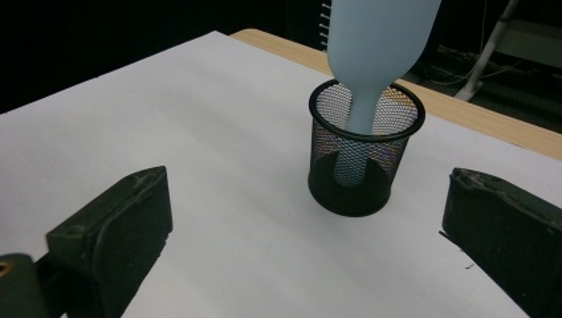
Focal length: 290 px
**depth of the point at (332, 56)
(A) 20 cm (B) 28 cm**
A

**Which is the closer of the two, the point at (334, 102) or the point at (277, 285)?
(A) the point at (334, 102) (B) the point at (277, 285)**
B

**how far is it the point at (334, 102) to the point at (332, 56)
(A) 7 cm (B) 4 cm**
A

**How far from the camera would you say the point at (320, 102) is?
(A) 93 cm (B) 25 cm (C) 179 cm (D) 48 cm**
B

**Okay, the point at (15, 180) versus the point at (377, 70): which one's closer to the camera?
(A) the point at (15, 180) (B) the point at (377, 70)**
B

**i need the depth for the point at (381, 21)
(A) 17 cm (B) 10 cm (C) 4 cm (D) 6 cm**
A

